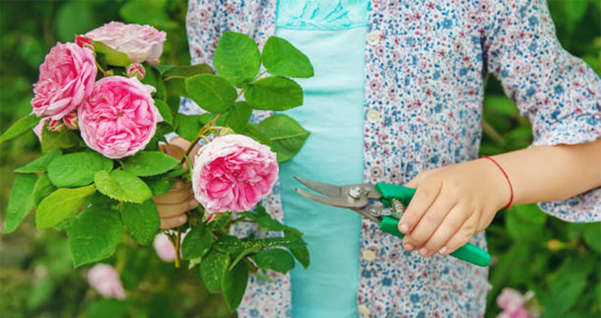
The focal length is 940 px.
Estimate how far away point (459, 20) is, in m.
0.919
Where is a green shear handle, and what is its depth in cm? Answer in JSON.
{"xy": [393, 223], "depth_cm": 83.0}
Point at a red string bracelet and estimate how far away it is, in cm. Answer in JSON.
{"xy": [505, 177], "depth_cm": 88.1}
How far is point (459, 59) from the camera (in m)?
0.936
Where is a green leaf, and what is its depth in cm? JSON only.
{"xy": [77, 168], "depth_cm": 79.8}
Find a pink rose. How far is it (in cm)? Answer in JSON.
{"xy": [233, 173], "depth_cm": 80.3}
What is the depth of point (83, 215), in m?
0.811
